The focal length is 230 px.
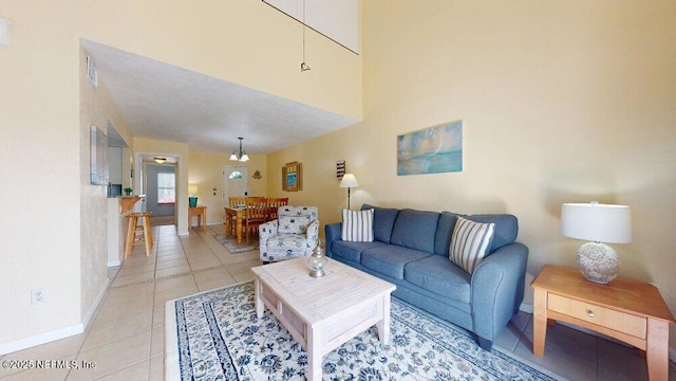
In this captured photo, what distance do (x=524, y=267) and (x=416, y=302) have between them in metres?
0.94

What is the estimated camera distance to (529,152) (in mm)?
2186

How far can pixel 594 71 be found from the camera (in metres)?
1.85

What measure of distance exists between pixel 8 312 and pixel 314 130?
401 centimetres

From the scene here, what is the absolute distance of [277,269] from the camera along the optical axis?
2.01 meters

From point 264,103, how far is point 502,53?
9.16 ft

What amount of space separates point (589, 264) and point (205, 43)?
12.4 feet

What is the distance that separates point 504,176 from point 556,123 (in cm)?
59

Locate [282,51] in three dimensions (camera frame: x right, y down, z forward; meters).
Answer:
(-0.71, -1.78, 2.96)

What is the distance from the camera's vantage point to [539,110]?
212 cm

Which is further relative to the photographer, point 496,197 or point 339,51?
point 339,51

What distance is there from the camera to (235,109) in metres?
3.41

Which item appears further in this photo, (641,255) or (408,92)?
(408,92)

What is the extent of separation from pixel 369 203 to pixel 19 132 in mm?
3608

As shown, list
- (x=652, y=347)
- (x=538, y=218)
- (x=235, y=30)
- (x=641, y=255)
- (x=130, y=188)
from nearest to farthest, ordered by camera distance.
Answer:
(x=652, y=347) → (x=641, y=255) → (x=538, y=218) → (x=235, y=30) → (x=130, y=188)

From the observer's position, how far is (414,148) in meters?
3.14

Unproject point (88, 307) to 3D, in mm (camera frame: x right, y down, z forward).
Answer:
(-2136, 998, 1979)

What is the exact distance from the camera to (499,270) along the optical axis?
1589 millimetres

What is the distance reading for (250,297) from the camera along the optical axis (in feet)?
7.68

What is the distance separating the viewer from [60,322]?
1738mm

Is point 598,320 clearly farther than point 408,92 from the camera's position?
No

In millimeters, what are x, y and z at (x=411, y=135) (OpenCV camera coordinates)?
(1003, -743, 3160)

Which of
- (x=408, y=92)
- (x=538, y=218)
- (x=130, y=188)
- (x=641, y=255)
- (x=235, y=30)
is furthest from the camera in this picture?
(x=130, y=188)
